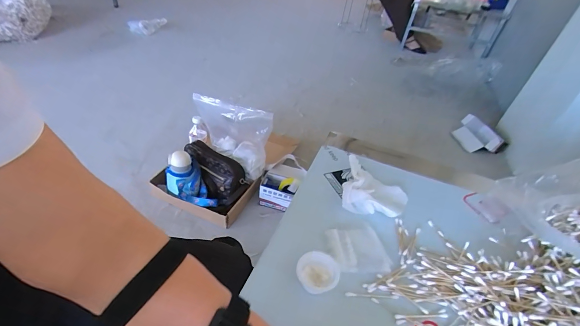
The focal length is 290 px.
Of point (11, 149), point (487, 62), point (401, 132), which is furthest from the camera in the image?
point (487, 62)

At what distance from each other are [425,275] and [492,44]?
2639mm

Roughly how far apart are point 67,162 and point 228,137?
88.1 centimetres

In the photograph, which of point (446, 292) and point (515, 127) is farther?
point (515, 127)

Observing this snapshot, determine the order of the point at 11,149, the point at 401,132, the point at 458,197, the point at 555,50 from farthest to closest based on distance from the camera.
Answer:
1. the point at 401,132
2. the point at 555,50
3. the point at 458,197
4. the point at 11,149

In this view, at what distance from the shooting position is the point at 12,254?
200 mm

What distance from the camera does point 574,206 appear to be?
1.344 feet

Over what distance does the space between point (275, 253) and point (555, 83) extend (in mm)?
1645

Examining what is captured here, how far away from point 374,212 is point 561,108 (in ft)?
4.306

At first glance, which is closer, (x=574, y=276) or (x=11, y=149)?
(x=11, y=149)

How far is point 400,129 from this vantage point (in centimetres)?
195.8

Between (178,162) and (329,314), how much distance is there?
2.414 ft

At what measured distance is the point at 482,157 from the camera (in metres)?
1.462

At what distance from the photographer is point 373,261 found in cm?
40.9

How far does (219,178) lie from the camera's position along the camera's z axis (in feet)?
3.274

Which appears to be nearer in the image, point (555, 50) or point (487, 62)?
point (555, 50)

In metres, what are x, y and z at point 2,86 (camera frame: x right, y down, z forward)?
(-0.172, -0.046, 0.172)

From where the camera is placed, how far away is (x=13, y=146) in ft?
0.568

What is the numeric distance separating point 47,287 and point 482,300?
1.541 ft

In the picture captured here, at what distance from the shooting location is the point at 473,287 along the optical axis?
0.383 meters

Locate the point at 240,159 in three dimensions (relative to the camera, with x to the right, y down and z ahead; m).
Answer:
(-0.176, -0.013, 1.025)

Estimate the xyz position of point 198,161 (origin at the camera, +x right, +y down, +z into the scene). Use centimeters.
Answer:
(-32.6, -0.6, 102.4)

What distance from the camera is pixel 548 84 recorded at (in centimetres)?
139.9
